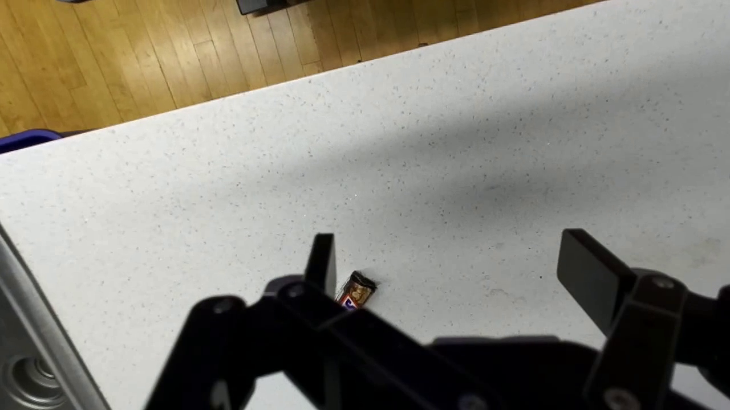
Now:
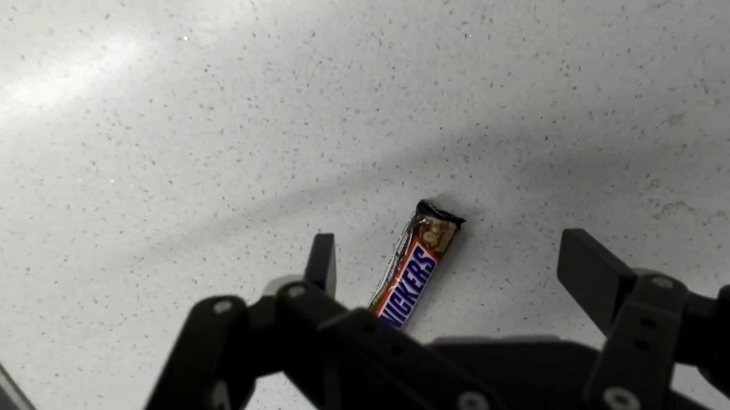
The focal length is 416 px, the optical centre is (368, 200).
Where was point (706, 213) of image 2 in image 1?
[514, 296]
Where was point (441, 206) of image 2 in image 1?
[365, 275]
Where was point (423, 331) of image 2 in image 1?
hidden
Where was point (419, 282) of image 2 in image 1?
hidden
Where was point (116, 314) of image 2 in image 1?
[155, 314]
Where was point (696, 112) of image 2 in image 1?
[510, 243]
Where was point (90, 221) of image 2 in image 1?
[150, 258]
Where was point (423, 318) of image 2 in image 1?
hidden
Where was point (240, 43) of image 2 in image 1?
[260, 174]
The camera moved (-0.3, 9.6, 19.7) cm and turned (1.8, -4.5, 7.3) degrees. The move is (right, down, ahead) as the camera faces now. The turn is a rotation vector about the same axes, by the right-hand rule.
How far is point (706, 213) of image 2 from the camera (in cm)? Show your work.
Match in image 1: (514, 296)
Lens distortion: small
Corrected for the turn = (514, 296) rotated by (-1.8, 4.5, -7.3) degrees = (565, 291)
Parallax in x = 565 − 706 = -141 px
Pixels from centre = 565 − 368 = 197 px
Depth = (focal length × move right − pixels from centre × move ahead) / parallax = (416 × (-0.3) − 197 × 19.7) / (-141) = (-124.8 − 3880.9) / (-141) = -4005.7 / (-141) = 28.4 cm
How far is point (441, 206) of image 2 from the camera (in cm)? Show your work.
Match in image 1: (365, 275)
Lens distortion: small
Corrected for the turn = (365, 275) rotated by (-1.8, 4.5, -7.3) degrees = (408, 287)
Parallax in y = 287 − 206 = 81 px
Pixels from centre = 287 − 200 = 87 px
Depth = (focal length × move down − pixels from centre × move ahead) / parallax = (416 × 9.6 − 87 × 19.7) / 81 = (3993.6 − 1713.9) / 81 = 2279.7 / 81 = 28.1 cm
